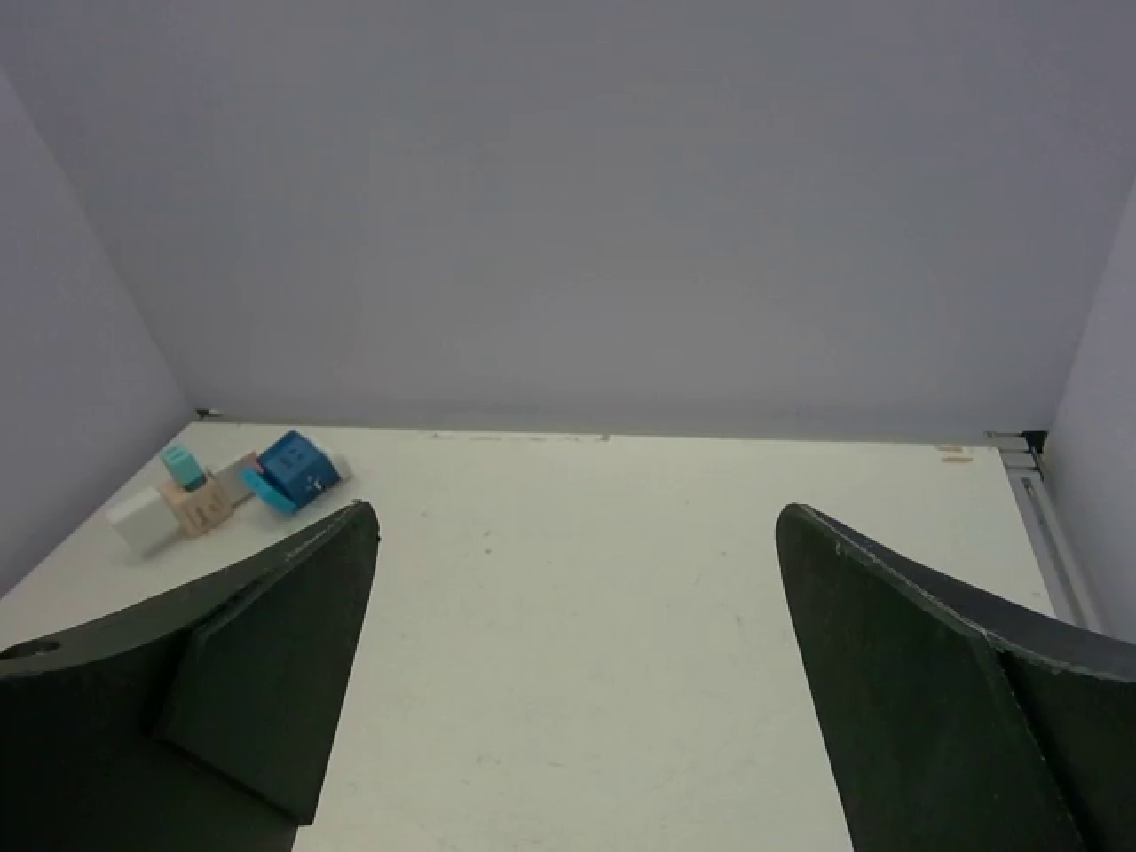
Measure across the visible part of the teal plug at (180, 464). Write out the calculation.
Physical span ≈ 5.7 cm
Endpoints: (169, 446), (196, 488)
Span in pixels = √((196 - 169)² + (488 - 446)²) = 50 px
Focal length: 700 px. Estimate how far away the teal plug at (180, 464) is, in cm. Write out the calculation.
Distance from the camera = focal length · physical span / span in pixels = 700 · 5.7 / 50 = 79.8 cm
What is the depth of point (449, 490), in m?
0.84
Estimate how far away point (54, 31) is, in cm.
76.2
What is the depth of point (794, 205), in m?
0.70
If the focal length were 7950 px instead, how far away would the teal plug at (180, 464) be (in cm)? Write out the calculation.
Distance from the camera = focal length · physical span / span in pixels = 7950 · 5.7 / 50 = 906.3 cm
